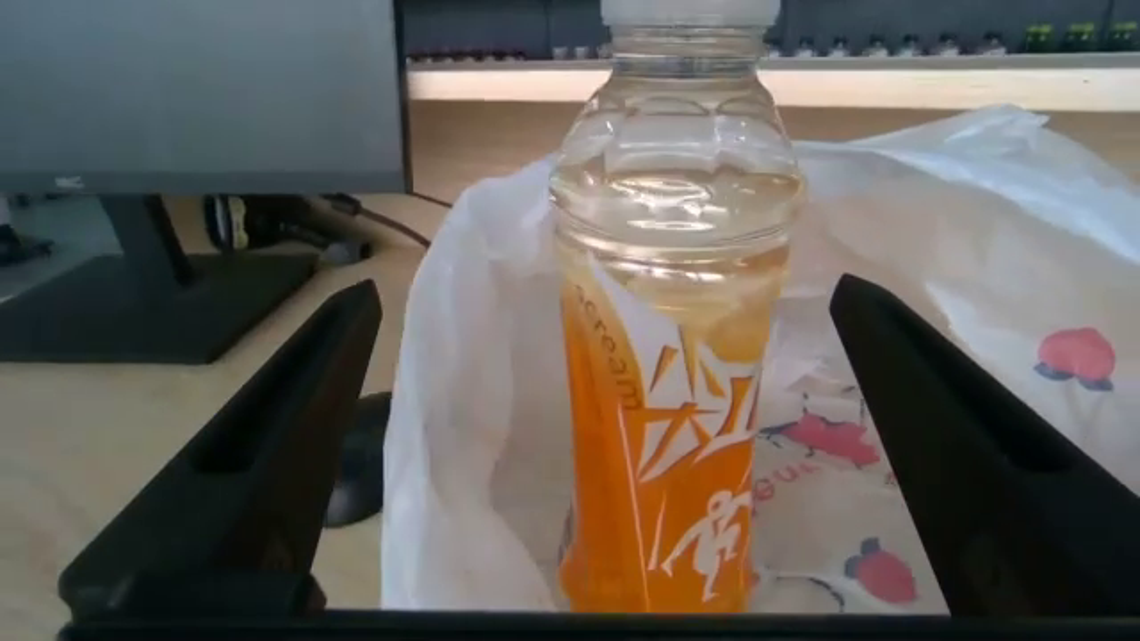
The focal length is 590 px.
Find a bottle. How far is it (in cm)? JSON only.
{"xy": [674, 178], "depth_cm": 12.9}
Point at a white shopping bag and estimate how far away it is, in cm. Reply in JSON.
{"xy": [971, 212], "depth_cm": 22.2}
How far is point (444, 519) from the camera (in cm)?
15.6
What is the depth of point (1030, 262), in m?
0.230
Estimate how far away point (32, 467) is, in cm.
31.7
